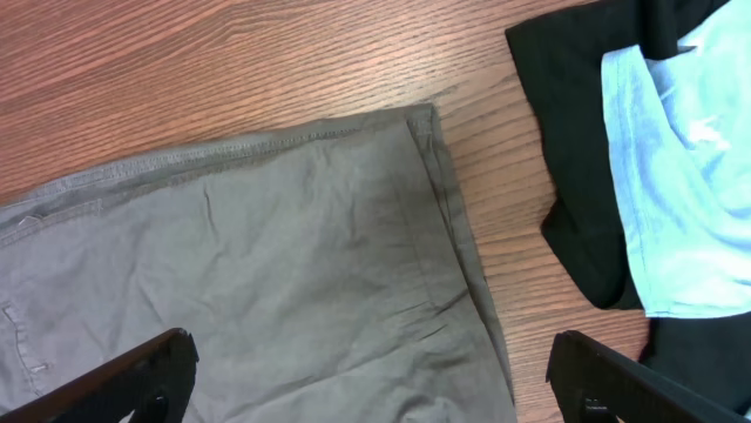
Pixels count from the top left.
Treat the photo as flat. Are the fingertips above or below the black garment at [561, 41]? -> Below.
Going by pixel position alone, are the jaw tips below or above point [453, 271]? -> Below.
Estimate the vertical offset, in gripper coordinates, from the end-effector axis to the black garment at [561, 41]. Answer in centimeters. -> Up by 6.8 centimeters.
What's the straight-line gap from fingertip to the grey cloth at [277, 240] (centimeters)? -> 24.0 centimeters.
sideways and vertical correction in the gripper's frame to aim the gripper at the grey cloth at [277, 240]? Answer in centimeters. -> Left by 8.1 centimeters / down by 8.5 centimeters.
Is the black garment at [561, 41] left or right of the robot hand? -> Right.
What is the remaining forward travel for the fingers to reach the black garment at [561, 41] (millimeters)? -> 209 millimeters.
